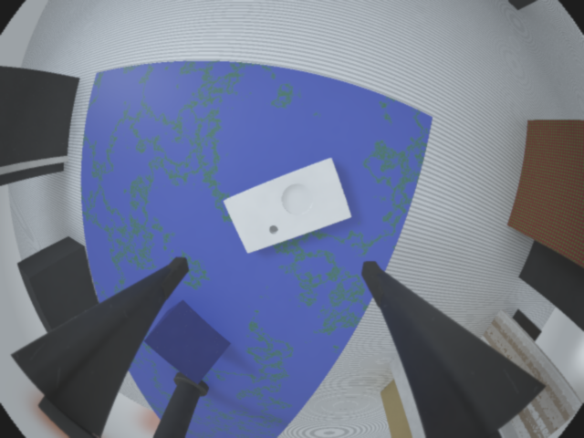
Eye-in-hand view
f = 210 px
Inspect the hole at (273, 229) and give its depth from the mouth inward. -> 0.7 cm.
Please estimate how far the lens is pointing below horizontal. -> 74°.
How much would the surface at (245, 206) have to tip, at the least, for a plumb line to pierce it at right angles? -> 0°.
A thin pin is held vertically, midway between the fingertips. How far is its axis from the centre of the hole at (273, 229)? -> 2.2 cm.
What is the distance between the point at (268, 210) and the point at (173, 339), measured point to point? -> 25.8 cm.
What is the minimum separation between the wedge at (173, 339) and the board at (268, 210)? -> 15.8 cm.
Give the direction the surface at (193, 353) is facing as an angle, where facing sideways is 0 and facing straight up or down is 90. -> 36°.
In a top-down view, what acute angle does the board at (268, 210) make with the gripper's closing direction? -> 22°.
